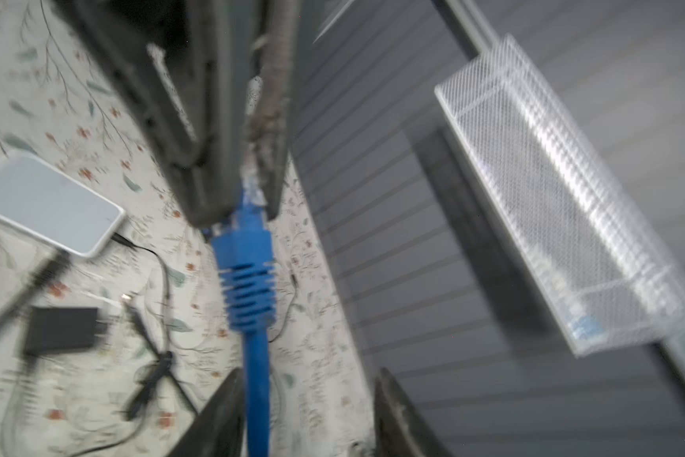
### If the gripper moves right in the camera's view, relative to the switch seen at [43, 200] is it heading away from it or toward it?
away from it

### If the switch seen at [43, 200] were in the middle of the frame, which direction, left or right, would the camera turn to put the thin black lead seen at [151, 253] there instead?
right

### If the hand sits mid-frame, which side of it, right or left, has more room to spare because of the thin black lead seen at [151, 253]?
right

